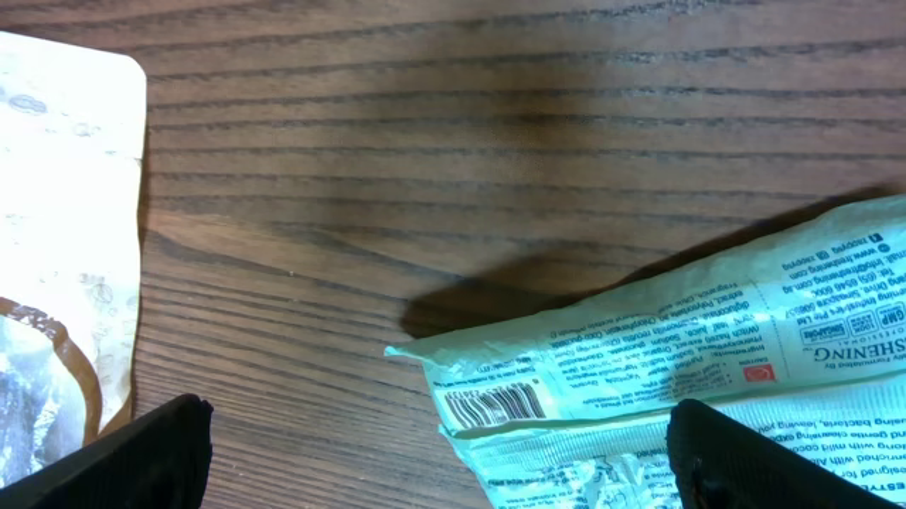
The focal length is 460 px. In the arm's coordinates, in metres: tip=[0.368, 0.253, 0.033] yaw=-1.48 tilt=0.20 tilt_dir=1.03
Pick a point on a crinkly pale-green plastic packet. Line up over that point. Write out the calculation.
Crinkly pale-green plastic packet: at (762, 332)
Spot straight below the gripper: (460, 372)
Gap right in the image ~ 0.061 m
Gap up in the image ~ 0.020 m
Image right, in the arm's axes = (cos(yaw), sin(yaw)) = (cos(-1.48), sin(-1.48)) = (0.091, -0.996)
Image up, in the arm's axes = (-sin(yaw), cos(yaw)) = (0.996, 0.091)
Move = gap right * image right + gap up * image up = 0.061 * (0.091, -0.996) + 0.020 * (0.996, 0.091) = (0.025, -0.059) m
Target = tip + move = (0.368, 0.253) + (0.025, -0.059) = (0.393, 0.194) m
Distance to move = sqrt(0.025**2 + (-0.059)**2) = 0.064 m
Already lined up (within 0.02 m)? 0.064 >= 0.02, so no
